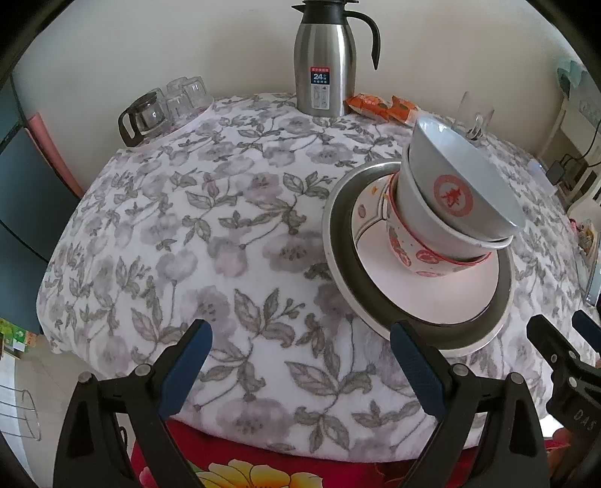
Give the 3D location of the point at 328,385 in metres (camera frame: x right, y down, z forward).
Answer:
(0.028, 0.124, 0.200)

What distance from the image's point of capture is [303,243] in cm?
27.5

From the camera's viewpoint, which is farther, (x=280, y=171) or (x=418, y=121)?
(x=280, y=171)

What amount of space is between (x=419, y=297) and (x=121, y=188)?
1.784ft

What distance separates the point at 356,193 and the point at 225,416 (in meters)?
0.271

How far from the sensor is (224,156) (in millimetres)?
367

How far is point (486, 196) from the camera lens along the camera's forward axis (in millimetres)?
151

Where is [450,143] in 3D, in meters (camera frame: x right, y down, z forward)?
(0.135, -0.103, 0.155)

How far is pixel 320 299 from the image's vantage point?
0.794 ft

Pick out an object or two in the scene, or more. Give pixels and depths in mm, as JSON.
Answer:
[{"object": "tabletop", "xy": [195, 240], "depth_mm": 286}]

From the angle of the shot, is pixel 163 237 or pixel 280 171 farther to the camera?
pixel 280 171

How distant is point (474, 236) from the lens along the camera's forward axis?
0.118 metres

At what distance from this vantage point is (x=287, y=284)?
252mm

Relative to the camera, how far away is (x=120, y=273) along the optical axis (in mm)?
268

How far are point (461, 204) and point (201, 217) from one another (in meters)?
0.305

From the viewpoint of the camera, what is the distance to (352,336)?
221 millimetres

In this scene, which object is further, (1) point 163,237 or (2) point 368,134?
(2) point 368,134

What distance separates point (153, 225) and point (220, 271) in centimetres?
15.5
